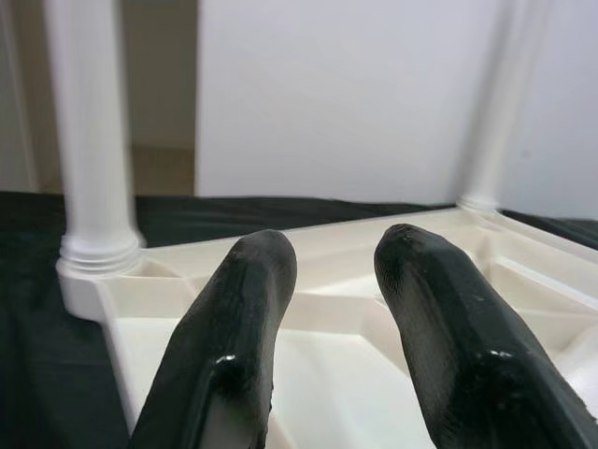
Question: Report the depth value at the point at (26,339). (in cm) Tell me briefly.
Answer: It's about 25.1 cm away.

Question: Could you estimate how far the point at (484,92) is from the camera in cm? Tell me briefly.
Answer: 50.8 cm.

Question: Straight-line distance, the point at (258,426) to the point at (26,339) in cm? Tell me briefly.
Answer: roughly 26.1 cm

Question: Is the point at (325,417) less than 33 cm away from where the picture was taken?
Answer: yes

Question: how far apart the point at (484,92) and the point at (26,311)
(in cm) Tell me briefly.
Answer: They're about 56.3 cm apart.

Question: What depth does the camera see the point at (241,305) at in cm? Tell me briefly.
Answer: Roughly 6.4 cm from the viewpoint.

